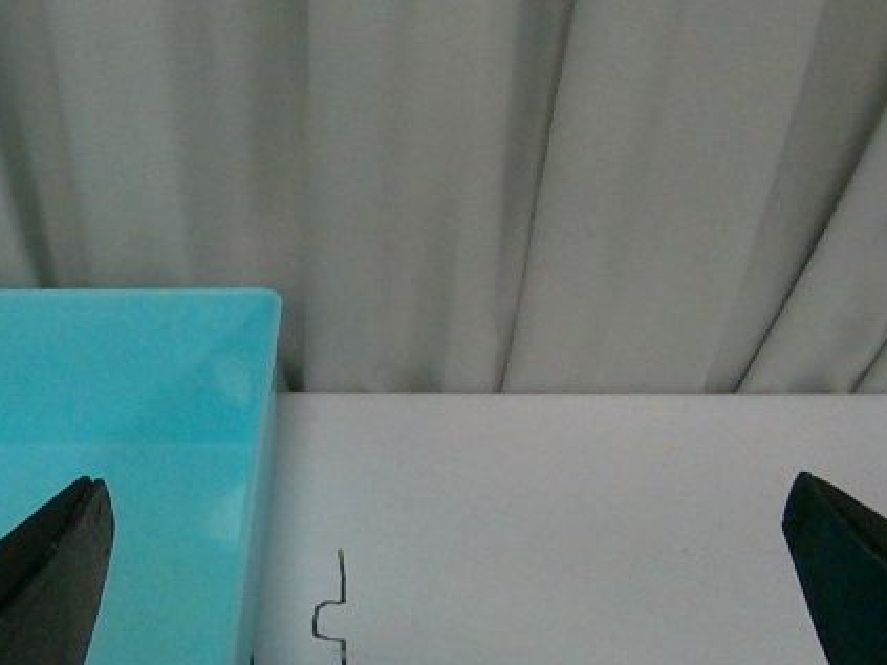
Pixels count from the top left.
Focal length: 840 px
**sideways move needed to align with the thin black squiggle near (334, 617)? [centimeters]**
Centering the tool tip on the thin black squiggle near (334, 617) calls for a sideways translation of 2.1 centimeters left.

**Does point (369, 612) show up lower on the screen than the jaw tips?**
Yes.

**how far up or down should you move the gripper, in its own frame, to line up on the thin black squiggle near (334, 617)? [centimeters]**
The up/down offset of the thin black squiggle near (334, 617) from the tool axis, in the gripper's own frame, is 25.4 centimeters down.

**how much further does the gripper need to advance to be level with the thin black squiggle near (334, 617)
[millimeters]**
For the fingertips to be even with the thin black squiggle near (334, 617), the arm must advance 191 millimeters.

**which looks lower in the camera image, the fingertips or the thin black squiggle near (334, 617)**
The thin black squiggle near (334, 617) is lower in the camera image.

